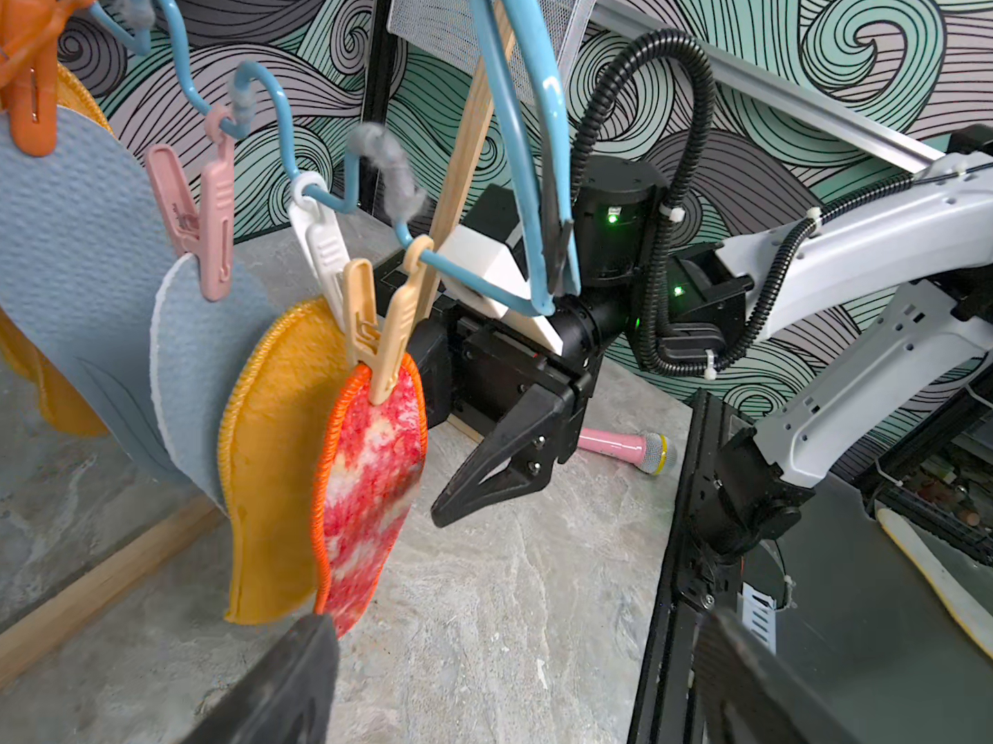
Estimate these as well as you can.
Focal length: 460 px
Query: Teleop check — nudging the hand 0.2 m forward, would it still be short of the orange insole seen at x=275, y=447?
Result: No
Query: Is the orange insole seen at x=275, y=447 right of the gripper or left of it?
Result: left
